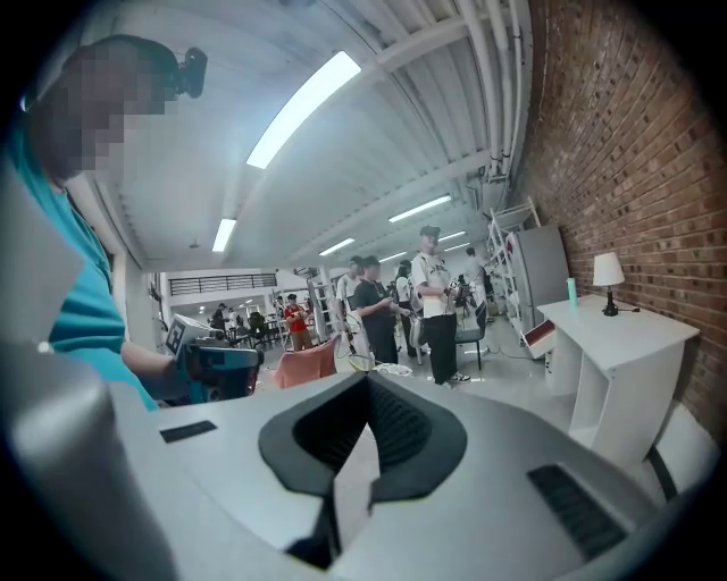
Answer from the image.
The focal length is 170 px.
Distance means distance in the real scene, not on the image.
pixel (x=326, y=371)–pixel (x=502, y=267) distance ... 332 centimeters.
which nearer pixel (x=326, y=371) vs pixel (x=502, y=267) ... Pixel (x=326, y=371).
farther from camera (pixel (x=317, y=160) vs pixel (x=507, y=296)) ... Pixel (x=507, y=296).
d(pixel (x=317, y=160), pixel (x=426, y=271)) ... 185 centimeters.
